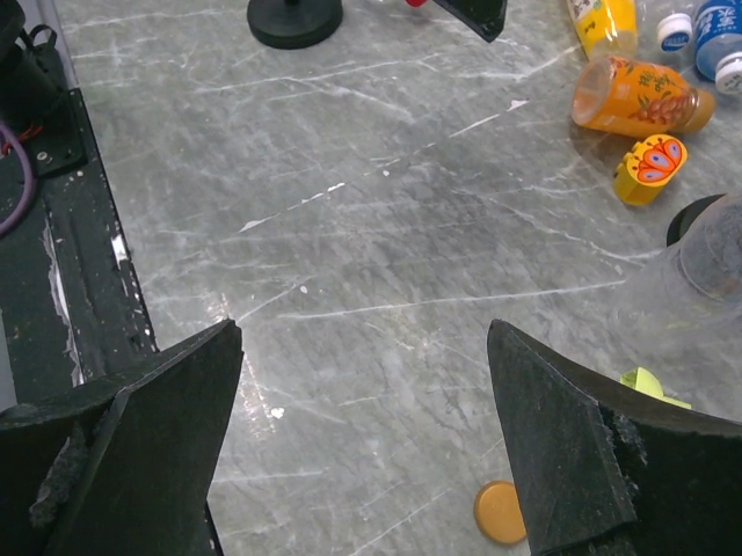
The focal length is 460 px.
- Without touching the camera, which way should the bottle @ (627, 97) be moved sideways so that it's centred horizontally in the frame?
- Left
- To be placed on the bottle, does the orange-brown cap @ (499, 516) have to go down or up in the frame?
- Up
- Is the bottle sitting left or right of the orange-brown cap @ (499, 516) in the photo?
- Right
